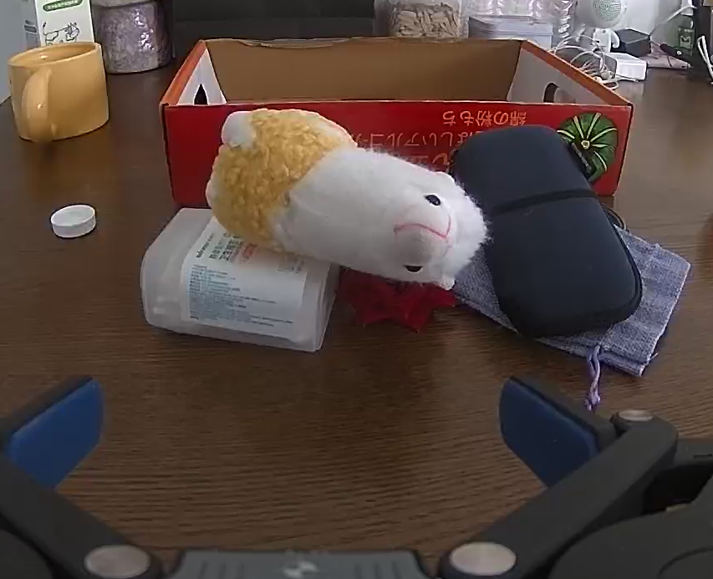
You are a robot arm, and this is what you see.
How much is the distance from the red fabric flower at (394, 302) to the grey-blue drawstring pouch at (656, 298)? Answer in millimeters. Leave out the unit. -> 138
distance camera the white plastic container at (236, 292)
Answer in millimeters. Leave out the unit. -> 264
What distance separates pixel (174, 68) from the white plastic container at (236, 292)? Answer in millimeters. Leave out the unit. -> 586
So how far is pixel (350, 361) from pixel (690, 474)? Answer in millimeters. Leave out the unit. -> 205
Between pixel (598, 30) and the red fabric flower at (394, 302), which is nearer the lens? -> red fabric flower at (394, 302)
